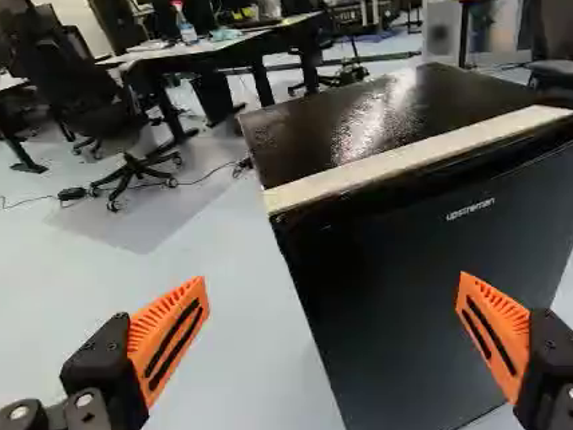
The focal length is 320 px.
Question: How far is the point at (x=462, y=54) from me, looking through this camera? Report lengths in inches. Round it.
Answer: 109 inches.

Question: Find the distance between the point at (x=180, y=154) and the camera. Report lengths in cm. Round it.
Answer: 301 centimeters.

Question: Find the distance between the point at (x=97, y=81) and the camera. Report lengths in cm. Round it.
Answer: 185 centimeters.

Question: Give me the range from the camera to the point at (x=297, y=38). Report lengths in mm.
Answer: 2096 millimeters.

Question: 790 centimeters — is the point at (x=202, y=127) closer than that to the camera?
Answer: Yes.

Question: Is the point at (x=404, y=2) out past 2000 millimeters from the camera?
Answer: Yes.

